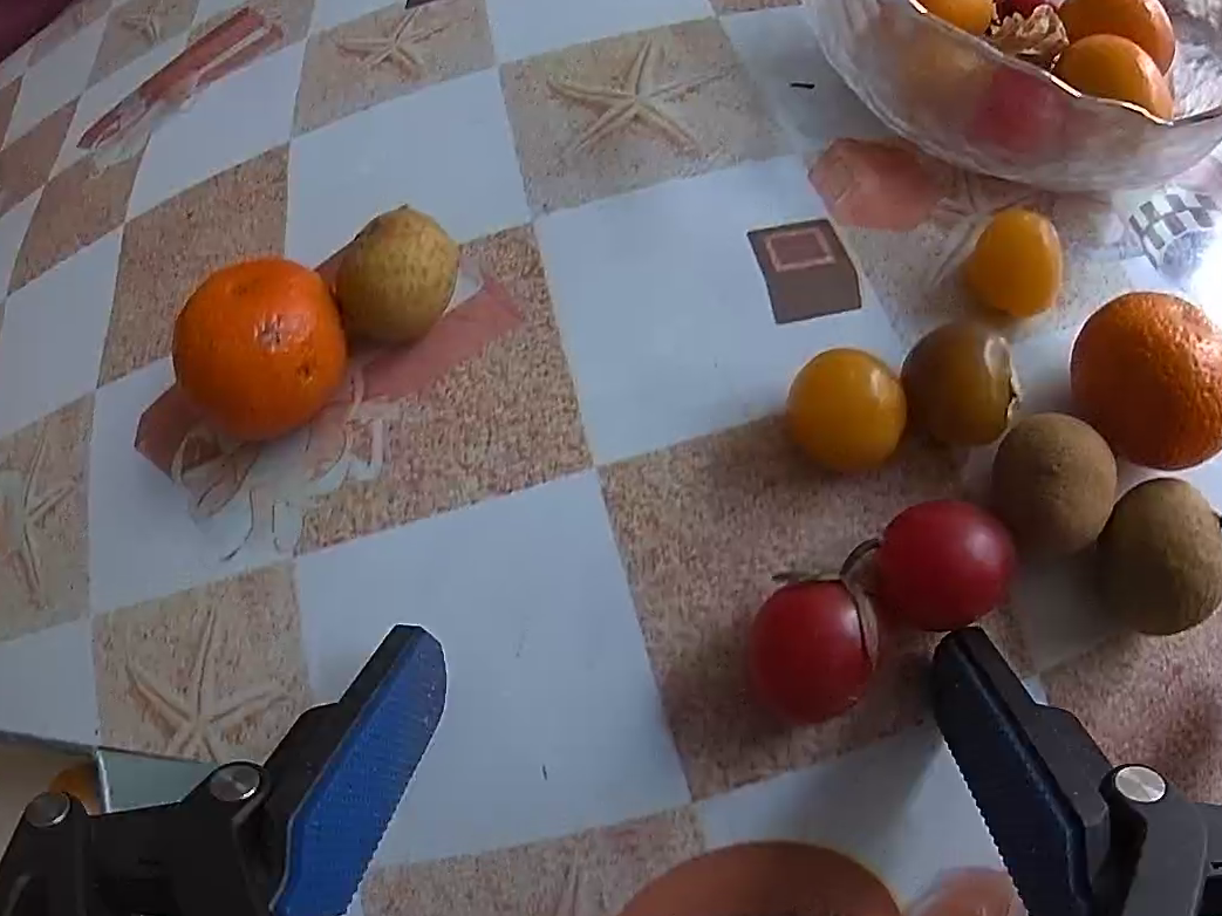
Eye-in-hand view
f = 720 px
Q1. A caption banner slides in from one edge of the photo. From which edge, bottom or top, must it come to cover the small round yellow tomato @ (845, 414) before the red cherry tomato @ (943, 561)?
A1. top

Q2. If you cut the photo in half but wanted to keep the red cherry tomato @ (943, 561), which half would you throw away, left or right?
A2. left

